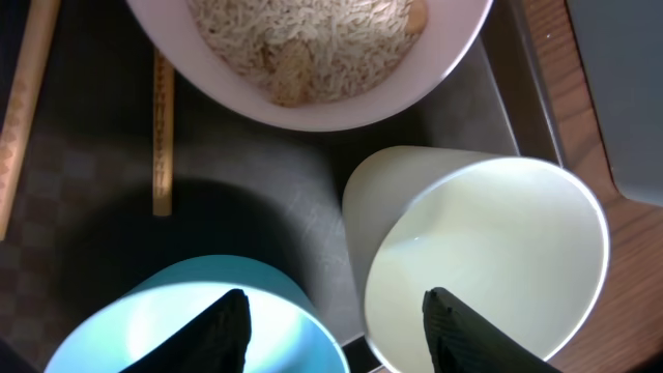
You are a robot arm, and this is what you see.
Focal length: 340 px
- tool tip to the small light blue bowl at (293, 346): 103 millimetres
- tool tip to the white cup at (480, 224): 86 millimetres
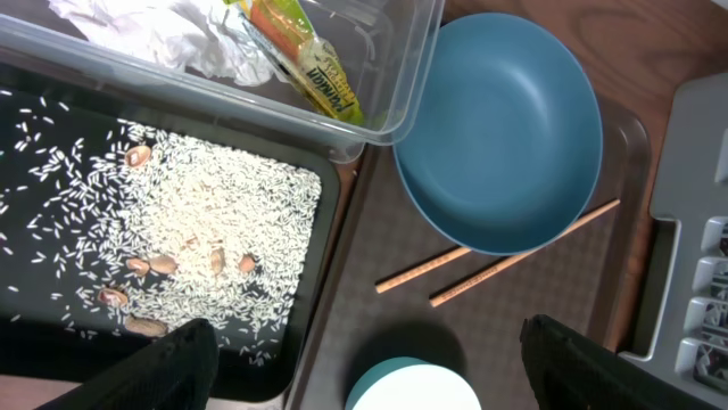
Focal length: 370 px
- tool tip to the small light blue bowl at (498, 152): 305 millimetres
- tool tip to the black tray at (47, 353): 286 millimetres
